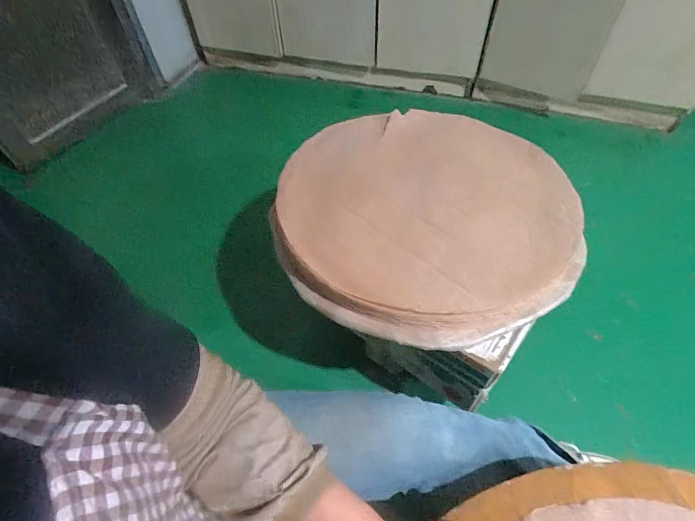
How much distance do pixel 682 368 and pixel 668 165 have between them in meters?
0.669

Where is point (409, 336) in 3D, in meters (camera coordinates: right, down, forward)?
(0.095, 0.116, 0.573)

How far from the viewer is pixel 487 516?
41.0cm

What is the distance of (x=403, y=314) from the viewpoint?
1.866 feet

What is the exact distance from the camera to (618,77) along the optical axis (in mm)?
1232

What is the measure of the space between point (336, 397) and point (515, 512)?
23.1 centimetres

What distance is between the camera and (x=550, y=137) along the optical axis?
1.379 meters

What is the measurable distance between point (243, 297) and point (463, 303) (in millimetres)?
549

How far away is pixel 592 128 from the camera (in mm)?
1333

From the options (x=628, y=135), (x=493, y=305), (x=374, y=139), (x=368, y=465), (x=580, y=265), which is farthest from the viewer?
(x=628, y=135)

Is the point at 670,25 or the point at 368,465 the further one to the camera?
the point at 670,25

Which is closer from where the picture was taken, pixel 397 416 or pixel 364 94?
pixel 397 416

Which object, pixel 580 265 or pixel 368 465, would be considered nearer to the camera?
pixel 368 465

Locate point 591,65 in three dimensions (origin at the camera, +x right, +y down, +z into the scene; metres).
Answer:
(0.815, -0.651, 1.254)

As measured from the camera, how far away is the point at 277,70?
4.561ft

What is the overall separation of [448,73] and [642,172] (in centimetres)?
74.3

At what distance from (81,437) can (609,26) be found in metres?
1.594

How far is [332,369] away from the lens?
0.854 metres

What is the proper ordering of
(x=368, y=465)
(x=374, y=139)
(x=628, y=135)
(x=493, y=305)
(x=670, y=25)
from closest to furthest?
(x=368, y=465) → (x=493, y=305) → (x=374, y=139) → (x=670, y=25) → (x=628, y=135)

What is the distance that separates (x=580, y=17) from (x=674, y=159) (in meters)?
0.569

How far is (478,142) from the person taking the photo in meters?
0.768

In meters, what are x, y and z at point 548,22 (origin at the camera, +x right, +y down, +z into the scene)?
(0.645, -0.765, 1.209)

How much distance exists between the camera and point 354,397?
474 millimetres
